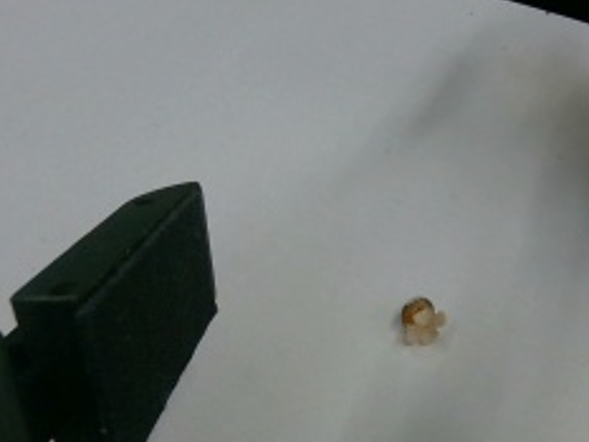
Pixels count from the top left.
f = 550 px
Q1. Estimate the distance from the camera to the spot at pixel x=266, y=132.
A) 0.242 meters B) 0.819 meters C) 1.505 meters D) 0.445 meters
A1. A

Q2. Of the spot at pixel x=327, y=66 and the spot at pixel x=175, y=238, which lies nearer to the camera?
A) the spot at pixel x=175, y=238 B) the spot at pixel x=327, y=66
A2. A

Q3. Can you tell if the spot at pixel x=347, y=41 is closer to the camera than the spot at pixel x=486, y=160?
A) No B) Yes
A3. A

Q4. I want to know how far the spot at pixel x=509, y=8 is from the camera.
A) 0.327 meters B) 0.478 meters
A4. A

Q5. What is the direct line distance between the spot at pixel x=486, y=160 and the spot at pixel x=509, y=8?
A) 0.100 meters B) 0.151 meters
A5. B

